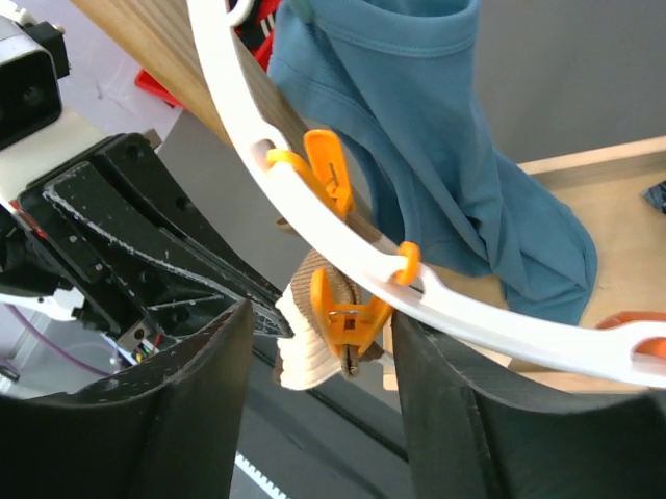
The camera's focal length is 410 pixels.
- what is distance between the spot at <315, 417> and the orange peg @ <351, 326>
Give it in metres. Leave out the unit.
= 0.393
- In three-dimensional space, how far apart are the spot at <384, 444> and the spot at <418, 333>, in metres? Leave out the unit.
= 0.405
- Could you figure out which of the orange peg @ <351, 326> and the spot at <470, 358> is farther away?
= orange peg @ <351, 326>
